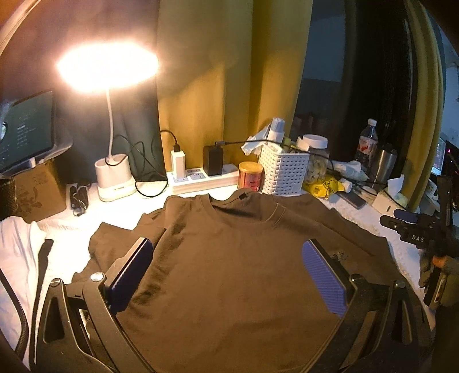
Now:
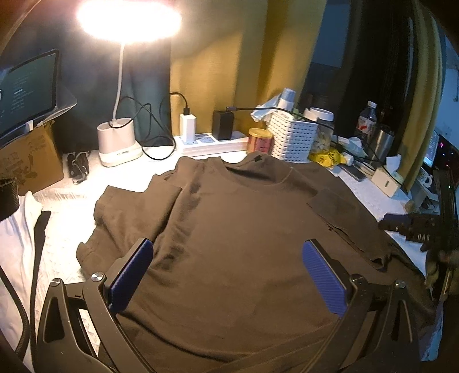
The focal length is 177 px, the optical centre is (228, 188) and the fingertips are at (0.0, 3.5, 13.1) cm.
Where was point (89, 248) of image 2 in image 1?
[83, 277]
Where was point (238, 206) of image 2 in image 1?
[218, 246]
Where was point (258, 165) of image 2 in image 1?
[244, 202]
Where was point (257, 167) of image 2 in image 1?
[243, 205]
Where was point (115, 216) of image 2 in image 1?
[105, 252]
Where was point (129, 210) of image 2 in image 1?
[118, 247]
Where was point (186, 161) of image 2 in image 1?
[173, 200]
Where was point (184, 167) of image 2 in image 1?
[170, 207]
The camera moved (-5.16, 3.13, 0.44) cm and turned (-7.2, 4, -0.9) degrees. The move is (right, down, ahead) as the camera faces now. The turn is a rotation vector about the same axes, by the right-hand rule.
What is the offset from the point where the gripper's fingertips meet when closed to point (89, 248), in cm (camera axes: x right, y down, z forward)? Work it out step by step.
Match in image 1: (83, 277)
Lens distortion: too large to triangulate
Depth ≈ 16.2 cm
Right of the camera ≈ -17.5 cm
Down from the camera ≈ 7.5 cm
Offset = (right, down, depth) - fingertips = (-17.5, 7.5, 16.2) - (0.0, 3.5, 13.1) = (-17.5, 4.0, 3.1) cm
Would closing now pinch that exact spot? no
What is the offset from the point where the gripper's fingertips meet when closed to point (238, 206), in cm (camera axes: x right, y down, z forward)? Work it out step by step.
Match in image 1: (218, 246)
Lens distortion: small
Without the rotation = (218, 246) rotated by (7.2, -4, 0.9) degrees = (205, 222)
Parallax in x = 205 - 238 = -33 px
Pixels from centre = 205 - 228 = -23 px
Depth = (focal length × move right - pixels from centre × move ahead) / parallax = (177 × (-5.16) - (-23) × 0.44) / (-33) = (-913.32 - (-10.12)) / (-33) = -903.2 / (-33) = 27.4 cm
Right of the camera = (x - centre x) × depth / focal length = (238 - 228) × 27.4 / 177 = 1.5 cm
Down from the camera = (y - centre y) × depth / focal length = (206 - 188) × 27.4 / 177 = 2.8 cm
Offset = (right, down, depth) - fingertips = (1.5, 2.8, 27.4) - (0.0, 3.5, 13.1) = (1.5, -0.7, 14.3) cm
Would closing now pinch that exact spot? no
